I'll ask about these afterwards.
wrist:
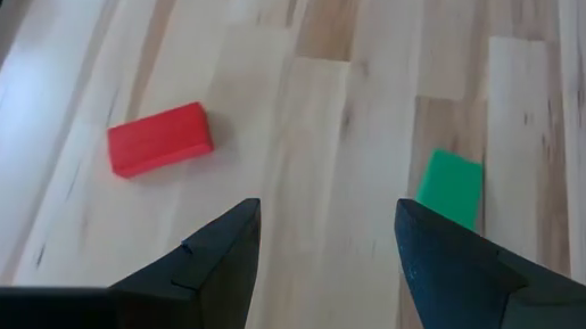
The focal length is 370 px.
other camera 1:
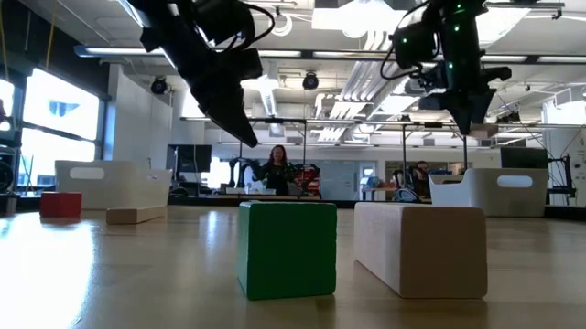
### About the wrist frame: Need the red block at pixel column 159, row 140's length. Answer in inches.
2.5 inches.

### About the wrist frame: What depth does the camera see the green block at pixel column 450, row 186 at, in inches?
8.0 inches.

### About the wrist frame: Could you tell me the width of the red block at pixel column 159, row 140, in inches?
1.3 inches.

